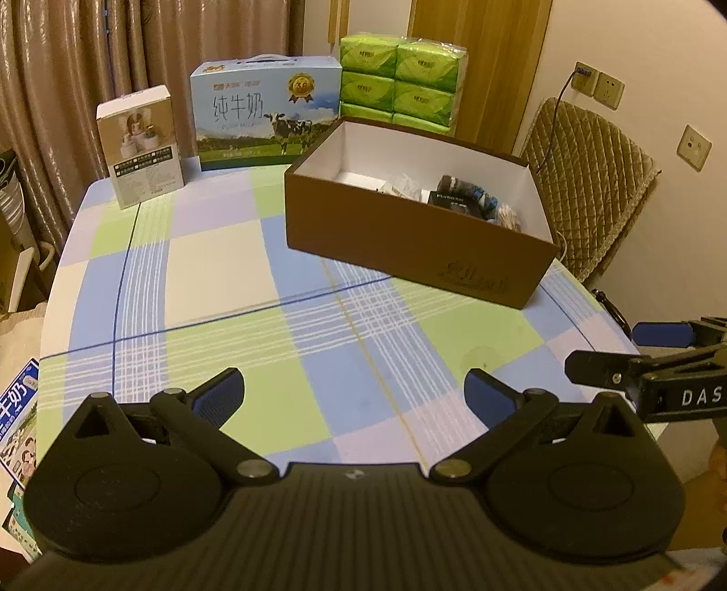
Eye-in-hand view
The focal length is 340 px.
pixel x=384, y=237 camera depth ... 410 mm
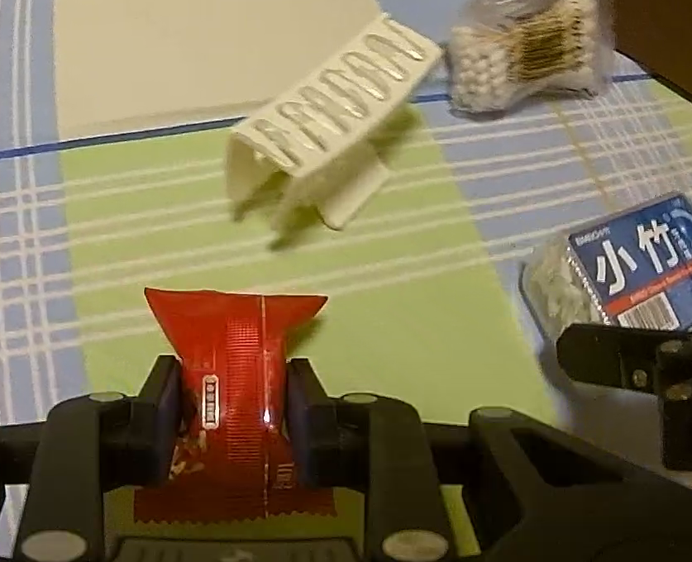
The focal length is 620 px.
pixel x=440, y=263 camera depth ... 223 mm
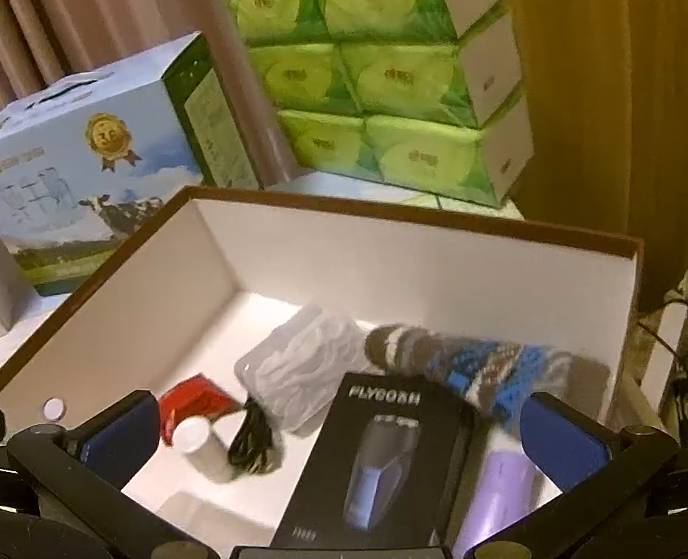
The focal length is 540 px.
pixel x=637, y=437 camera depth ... 86 mm
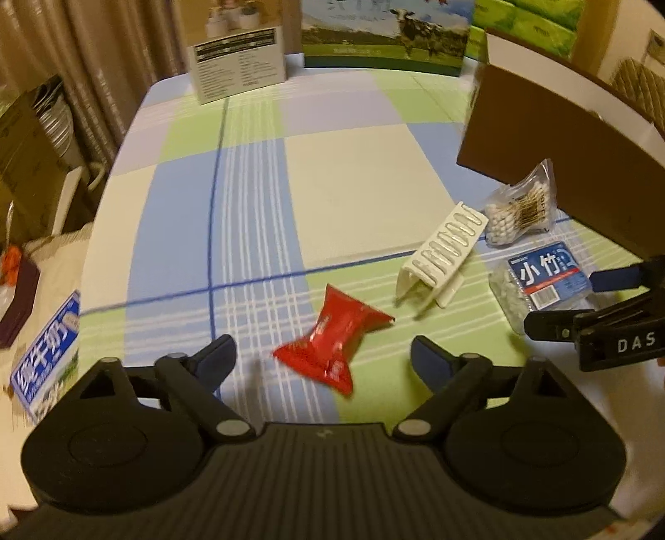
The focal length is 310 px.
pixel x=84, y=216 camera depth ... 941 mm
